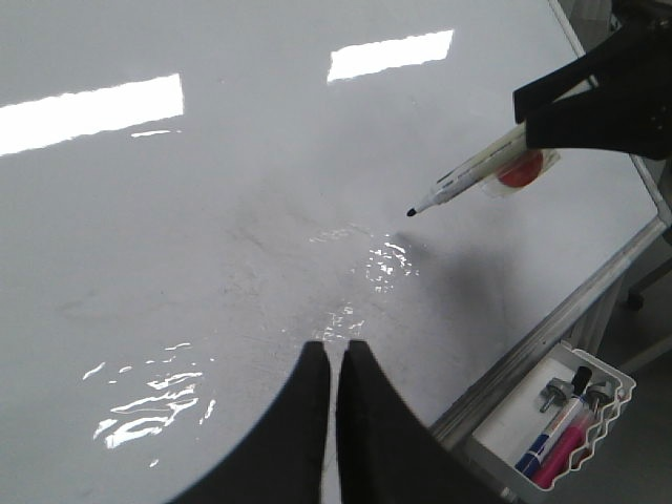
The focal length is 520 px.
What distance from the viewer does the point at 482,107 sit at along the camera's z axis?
48.1 centimetres

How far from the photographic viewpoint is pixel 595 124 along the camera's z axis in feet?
0.902

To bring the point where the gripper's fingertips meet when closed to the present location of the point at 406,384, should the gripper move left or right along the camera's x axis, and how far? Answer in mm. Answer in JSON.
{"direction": "right", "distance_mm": 45}

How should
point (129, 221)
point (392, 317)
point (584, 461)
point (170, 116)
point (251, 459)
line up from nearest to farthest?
point (251, 459) < point (129, 221) < point (170, 116) < point (392, 317) < point (584, 461)

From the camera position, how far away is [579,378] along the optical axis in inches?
23.41

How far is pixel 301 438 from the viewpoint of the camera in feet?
0.245

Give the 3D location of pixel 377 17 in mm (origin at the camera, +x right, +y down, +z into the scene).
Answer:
(34, -179, 435)

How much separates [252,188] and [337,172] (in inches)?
2.68

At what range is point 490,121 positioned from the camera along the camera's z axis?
18.96 inches

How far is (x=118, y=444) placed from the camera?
0.236 m

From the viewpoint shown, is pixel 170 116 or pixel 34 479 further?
pixel 170 116

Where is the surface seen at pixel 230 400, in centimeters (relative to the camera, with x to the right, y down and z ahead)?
(-5.5, 8.8, 26.9)

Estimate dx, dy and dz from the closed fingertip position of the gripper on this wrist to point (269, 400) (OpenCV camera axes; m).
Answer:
(-0.036, 0.058, 0.164)

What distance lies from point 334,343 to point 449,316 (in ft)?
0.337

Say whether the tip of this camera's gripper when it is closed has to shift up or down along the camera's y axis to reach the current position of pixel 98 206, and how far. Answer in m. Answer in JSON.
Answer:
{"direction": "up", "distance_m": 0.046}

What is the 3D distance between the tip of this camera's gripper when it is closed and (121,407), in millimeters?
167

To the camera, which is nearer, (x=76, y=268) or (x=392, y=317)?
(x=76, y=268)

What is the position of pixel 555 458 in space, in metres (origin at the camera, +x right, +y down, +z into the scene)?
(0.211, 0.218, 0.502)

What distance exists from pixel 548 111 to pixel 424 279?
0.475 ft

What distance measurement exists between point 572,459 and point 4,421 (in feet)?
1.615

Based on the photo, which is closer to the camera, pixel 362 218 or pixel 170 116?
pixel 170 116

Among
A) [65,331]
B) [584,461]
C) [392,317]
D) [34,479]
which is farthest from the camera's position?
[584,461]

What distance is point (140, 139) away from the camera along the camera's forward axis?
287 mm

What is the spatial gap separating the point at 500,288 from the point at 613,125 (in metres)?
0.174

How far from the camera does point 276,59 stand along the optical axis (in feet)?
1.177

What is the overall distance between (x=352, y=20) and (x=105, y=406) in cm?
32.8

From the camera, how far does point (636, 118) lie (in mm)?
268
